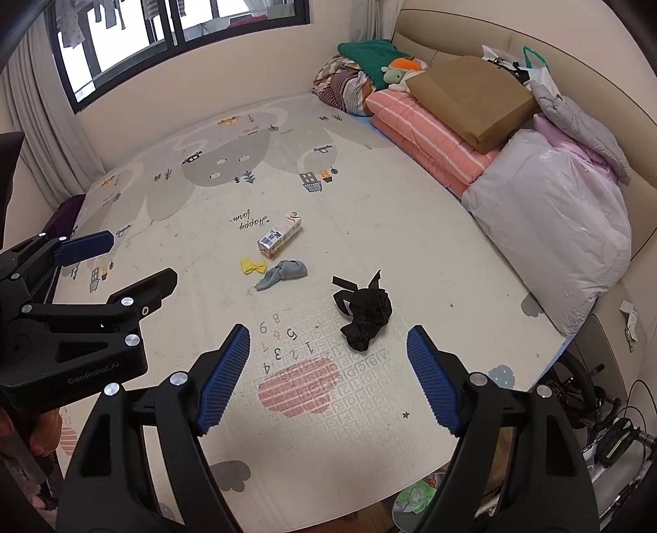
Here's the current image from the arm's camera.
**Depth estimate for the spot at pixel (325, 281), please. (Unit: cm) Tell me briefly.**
About 55.5 cm from the camera.

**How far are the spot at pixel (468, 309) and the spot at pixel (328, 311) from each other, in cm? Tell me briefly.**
roughly 31.4 cm

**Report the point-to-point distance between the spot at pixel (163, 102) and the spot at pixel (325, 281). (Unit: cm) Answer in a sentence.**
My estimate is 140.8 cm.

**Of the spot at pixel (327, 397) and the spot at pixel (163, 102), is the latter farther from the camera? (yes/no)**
Yes.

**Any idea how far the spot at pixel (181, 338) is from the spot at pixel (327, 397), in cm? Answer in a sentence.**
They're about 34.2 cm apart.

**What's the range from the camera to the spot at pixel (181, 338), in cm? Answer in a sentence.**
It's about 48.3 cm away.

